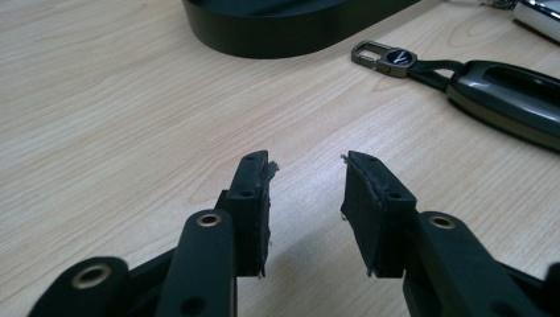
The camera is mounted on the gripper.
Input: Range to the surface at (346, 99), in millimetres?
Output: ~178 millimetres
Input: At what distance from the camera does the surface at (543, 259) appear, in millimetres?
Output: ~117 millimetres
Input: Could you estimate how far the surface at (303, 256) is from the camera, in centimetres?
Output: ~12.3 centimetres
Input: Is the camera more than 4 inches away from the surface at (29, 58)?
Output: yes
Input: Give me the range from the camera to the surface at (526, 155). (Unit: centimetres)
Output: ~14.7 centimetres
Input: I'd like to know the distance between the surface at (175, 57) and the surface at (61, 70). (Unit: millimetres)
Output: ~85 millimetres
